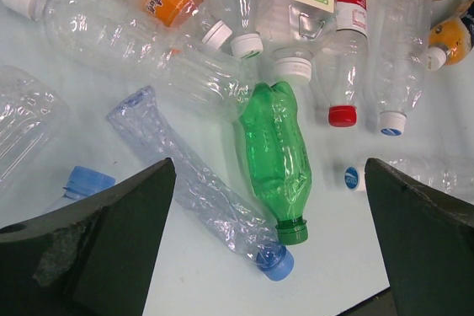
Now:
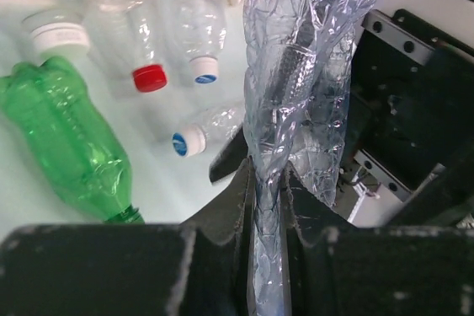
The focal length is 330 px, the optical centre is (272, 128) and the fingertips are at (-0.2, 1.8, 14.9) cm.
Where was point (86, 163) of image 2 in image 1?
[281, 171]
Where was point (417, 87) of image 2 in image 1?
out of view
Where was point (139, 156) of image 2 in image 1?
[315, 177]
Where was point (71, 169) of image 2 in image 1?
[267, 171]
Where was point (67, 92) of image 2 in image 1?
[284, 112]
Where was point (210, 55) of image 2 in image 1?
[401, 111]
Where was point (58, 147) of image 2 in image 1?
[263, 150]
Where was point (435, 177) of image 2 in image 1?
out of view
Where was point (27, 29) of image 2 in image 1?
[274, 57]
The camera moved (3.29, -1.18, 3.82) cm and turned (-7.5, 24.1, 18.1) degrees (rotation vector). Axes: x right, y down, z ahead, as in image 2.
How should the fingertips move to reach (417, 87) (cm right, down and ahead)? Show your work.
Same point in image 1: out of view, so can't triangulate
Estimated depth: about 16.5 cm
Right of the camera = (x - centre x) * depth / focal length = (417 - 272) * 16.5 / 330 = 7.2 cm
Down from the camera = (y - centre y) * depth / focal length = (87 - 128) * 16.5 / 330 = -2.0 cm
Offset = (right, down, depth) - fingertips = (7.2, -2.0, 16.5) - (-0.2, 1.8, 14.9) = (7.4, -3.8, 1.6) cm
If I closed now, would that point be between the fingertips? no
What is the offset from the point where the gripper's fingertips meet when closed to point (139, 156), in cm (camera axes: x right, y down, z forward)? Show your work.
Same point in image 1: (315, 177)
Lens distortion: small
Without the rotation = (315, 177) rotated by (7.5, -24.1, -18.1) degrees = (182, 141)
Shift in x = 182 - 139 = 43 px
Pixels from centre = 182 - 272 = -90 px
Depth = (focal length * move right - pixels from centre * move ahead) / shift = (330 * 3.29 - (-90) * 3.82) / 43 = (1085.7 - (-343.8)) / 43 = 1429.5 / 43 = 33.2 cm
Right of the camera = (x - centre x) * depth / focal length = (139 - 272) * 33.2 / 330 = -13.4 cm
Down from the camera = (y - centre y) * depth / focal length = (156 - 128) * 33.2 / 330 = 2.8 cm
Offset = (right, down, depth) - fingertips = (-13.4, 2.8, 33.2) - (-0.2, 1.8, 14.9) = (-13.2, 1.0, 18.3) cm
If I closed now, would that point be between the fingertips? no
